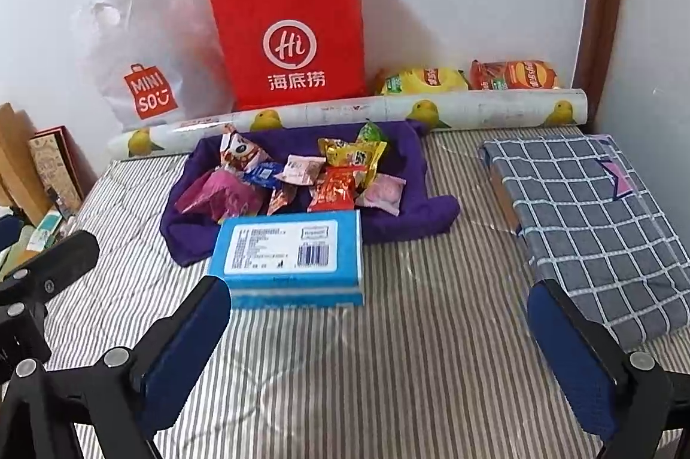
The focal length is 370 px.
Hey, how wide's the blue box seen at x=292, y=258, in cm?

9.8 centimeters

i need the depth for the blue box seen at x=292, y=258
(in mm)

342 millimeters

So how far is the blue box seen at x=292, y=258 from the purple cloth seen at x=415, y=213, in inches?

5.8 inches

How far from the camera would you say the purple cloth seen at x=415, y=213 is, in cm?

41.4 centimeters

